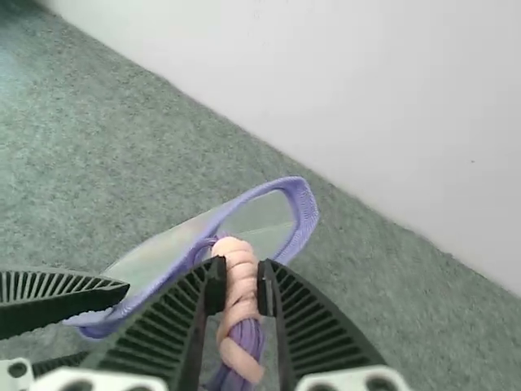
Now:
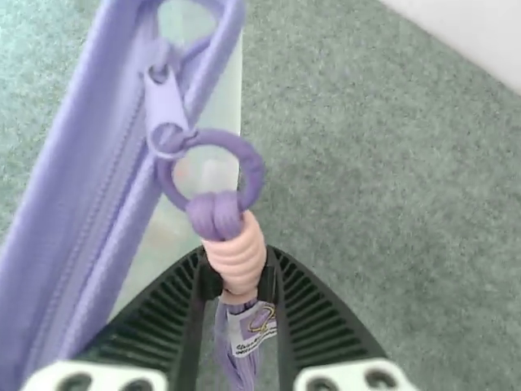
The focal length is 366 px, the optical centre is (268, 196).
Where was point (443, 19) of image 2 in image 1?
[287, 131]
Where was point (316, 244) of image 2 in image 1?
hidden
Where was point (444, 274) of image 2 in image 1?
hidden
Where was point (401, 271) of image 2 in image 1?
hidden
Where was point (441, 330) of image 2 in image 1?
hidden
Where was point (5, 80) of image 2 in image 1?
out of view
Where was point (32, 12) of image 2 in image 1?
out of view
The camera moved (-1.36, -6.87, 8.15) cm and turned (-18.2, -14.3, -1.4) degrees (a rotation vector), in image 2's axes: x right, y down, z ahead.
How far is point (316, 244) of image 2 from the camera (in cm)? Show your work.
In image 1: hidden, so can't triangulate
Depth ≈ 29.3 cm
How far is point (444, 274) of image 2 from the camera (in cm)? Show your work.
In image 1: hidden, so can't triangulate
Depth ≈ 29.4 cm
